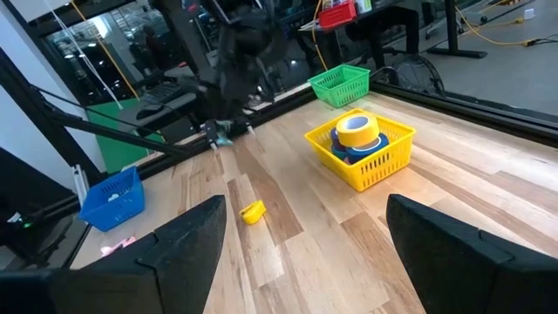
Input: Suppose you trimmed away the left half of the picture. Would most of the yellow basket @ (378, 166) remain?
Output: yes
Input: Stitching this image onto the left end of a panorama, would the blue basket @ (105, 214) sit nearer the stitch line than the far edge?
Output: no
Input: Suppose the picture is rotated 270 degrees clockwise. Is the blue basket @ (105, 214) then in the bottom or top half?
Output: bottom
